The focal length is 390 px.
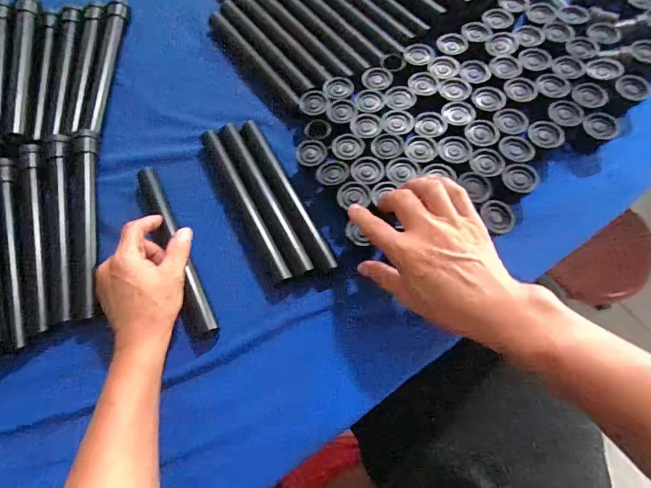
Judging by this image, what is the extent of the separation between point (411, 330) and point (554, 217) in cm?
20.7

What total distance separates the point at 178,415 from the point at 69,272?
0.656ft

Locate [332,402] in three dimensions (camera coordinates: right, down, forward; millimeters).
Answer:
(6, 154, 385)

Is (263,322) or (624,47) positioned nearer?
(263,322)

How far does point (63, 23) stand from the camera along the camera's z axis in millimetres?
551

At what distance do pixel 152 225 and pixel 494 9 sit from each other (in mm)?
501

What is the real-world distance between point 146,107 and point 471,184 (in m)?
0.417

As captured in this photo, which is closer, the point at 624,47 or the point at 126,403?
the point at 126,403

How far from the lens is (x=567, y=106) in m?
0.466

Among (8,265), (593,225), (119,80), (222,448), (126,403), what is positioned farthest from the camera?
(119,80)

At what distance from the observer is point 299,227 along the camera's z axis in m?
0.428

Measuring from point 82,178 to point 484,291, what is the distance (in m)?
0.454

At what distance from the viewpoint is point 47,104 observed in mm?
496

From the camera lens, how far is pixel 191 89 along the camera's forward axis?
526 millimetres

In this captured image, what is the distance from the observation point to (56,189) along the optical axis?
17.48 inches

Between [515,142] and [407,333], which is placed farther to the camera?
[515,142]

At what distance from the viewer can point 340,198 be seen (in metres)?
0.433

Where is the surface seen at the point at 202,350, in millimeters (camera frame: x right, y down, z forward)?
(-125, 109, 390)

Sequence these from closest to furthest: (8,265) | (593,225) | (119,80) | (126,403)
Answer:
(126,403) → (8,265) → (593,225) → (119,80)

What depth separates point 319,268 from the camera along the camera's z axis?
415mm

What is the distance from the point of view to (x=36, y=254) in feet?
1.358

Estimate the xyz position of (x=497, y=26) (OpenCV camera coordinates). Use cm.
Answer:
(21.3, -27.2, 51.8)
